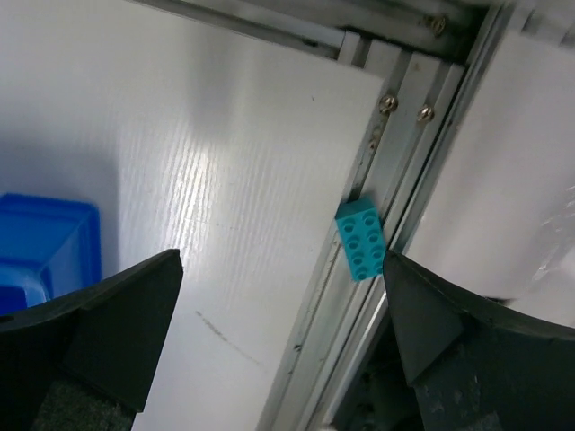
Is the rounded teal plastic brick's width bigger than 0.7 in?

Yes.

